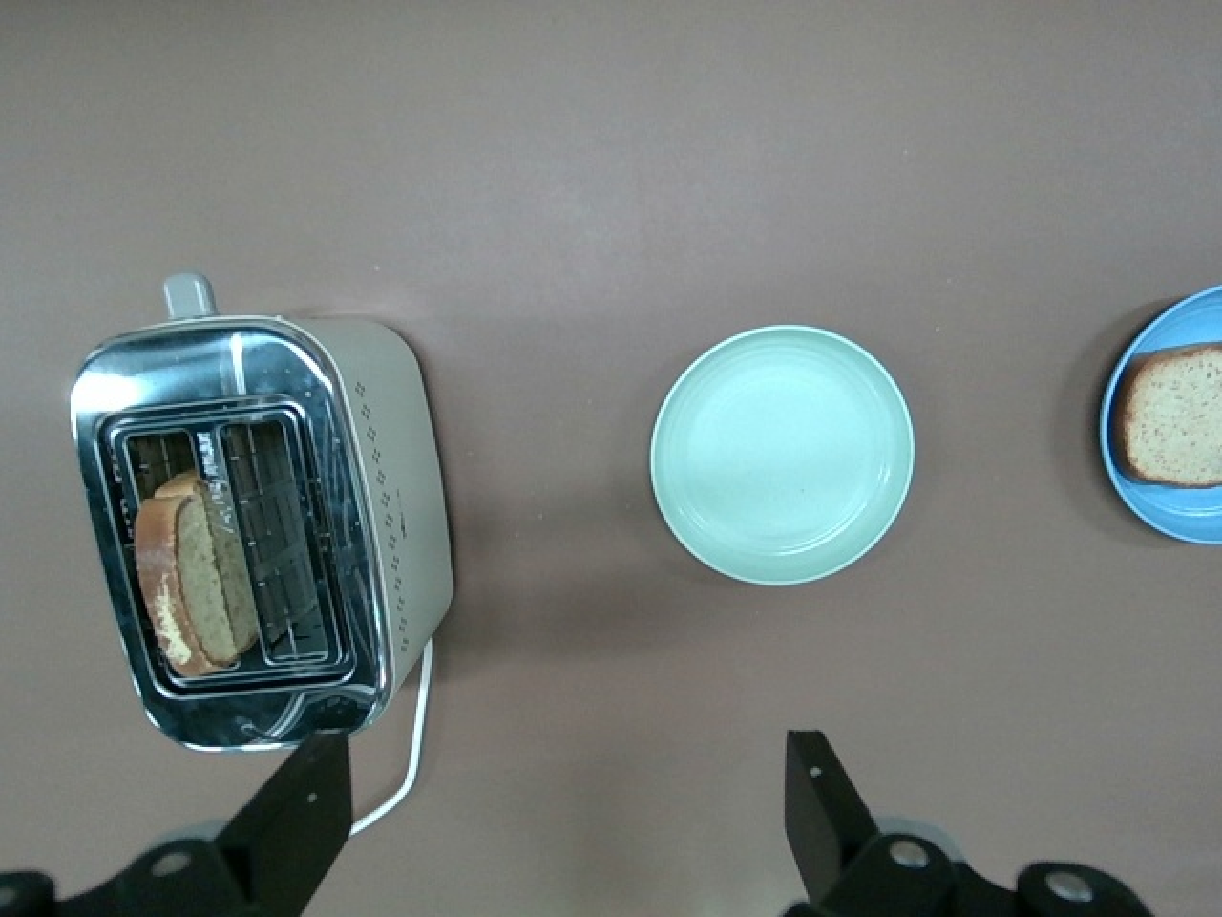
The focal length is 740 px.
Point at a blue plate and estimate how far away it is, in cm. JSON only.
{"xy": [1186, 514], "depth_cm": 57.4}
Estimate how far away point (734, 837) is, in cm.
64.2
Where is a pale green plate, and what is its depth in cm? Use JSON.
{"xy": [783, 434], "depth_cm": 57.2}
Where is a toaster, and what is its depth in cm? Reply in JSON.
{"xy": [298, 421], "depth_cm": 39.5}
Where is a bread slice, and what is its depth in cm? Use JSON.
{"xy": [1169, 402], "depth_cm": 54.6}
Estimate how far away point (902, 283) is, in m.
0.56
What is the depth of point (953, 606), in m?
0.60
